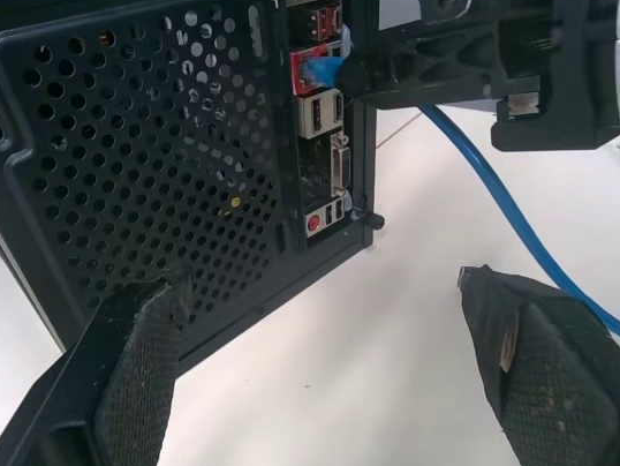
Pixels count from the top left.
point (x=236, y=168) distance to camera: 199 millimeters.
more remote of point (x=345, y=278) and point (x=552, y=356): Point (x=345, y=278).
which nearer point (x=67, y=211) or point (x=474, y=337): Point (x=474, y=337).
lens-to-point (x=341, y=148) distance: 249 millimeters.
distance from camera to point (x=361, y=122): 251 millimeters.
